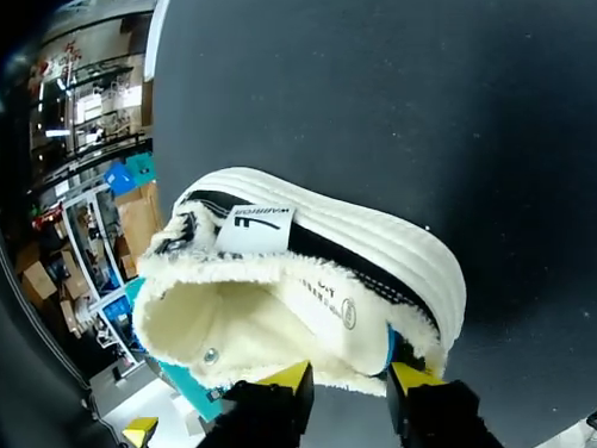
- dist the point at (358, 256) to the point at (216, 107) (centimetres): 19.5
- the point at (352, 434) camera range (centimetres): 22.9
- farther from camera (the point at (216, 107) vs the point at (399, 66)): point at (216, 107)
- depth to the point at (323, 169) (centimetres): 14.0
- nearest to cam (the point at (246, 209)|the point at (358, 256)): point at (358, 256)
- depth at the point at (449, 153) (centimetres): 8.6
